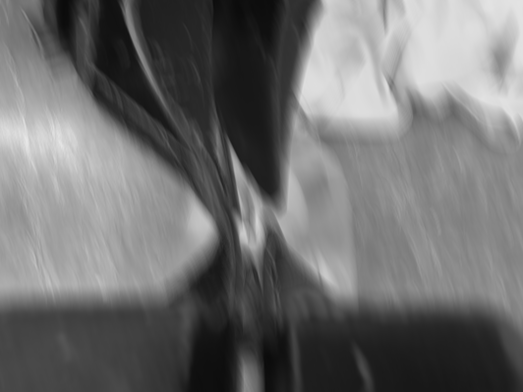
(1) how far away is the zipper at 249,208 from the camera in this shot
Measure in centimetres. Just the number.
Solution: 14.7
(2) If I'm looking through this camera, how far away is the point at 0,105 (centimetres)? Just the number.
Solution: 35.5
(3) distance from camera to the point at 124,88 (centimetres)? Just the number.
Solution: 13.2
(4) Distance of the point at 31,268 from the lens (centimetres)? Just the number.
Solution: 34.8
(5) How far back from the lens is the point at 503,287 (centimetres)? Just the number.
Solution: 44.2
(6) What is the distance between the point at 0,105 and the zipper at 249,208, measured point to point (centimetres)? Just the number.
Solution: 33.3
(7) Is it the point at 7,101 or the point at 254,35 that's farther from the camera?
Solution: point at 7,101
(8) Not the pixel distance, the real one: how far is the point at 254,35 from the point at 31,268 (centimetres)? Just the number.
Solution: 33.3
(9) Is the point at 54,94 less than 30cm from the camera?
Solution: No
